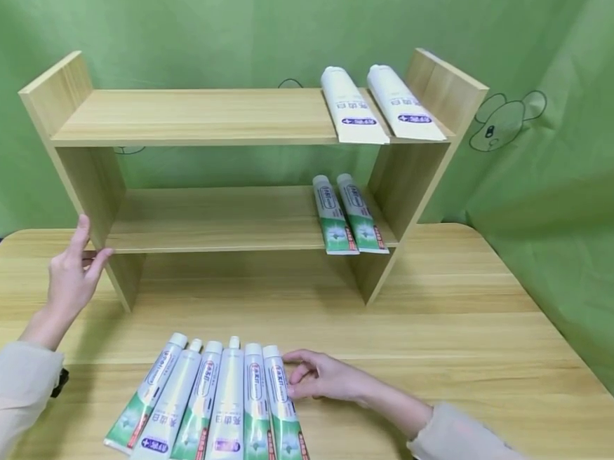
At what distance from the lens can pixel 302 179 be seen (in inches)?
25.54

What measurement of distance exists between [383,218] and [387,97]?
20.1 cm

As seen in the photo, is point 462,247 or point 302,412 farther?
point 462,247

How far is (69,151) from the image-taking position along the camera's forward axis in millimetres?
325

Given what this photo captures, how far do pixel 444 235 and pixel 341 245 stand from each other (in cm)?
39.8

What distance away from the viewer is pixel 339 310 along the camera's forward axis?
0.594 meters

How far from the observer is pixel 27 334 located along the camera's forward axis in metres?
0.337

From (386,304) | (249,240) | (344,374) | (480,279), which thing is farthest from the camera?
(480,279)

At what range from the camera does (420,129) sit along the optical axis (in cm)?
35.2

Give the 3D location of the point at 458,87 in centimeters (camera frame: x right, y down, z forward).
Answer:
(14.5, -15.4, 36.1)

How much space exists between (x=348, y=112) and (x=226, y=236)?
0.755ft

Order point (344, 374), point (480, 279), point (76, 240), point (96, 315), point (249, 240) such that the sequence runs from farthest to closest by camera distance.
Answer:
point (480, 279), point (96, 315), point (249, 240), point (344, 374), point (76, 240)

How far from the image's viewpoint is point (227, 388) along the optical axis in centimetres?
45.4

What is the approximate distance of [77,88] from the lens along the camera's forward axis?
35.0cm

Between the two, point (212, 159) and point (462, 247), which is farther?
point (462, 247)

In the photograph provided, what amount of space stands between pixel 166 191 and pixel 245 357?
0.311m

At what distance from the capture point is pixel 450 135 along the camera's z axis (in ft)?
1.222

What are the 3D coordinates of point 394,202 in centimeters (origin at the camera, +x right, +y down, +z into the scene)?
(11.8, -4.2, 49.8)

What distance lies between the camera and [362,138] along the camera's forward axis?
332 millimetres

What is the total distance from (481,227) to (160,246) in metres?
0.662

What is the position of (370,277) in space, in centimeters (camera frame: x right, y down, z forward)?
(10.3, 8.8, 59.6)

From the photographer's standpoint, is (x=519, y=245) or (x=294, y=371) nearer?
(x=294, y=371)

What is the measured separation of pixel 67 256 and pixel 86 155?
13.8cm
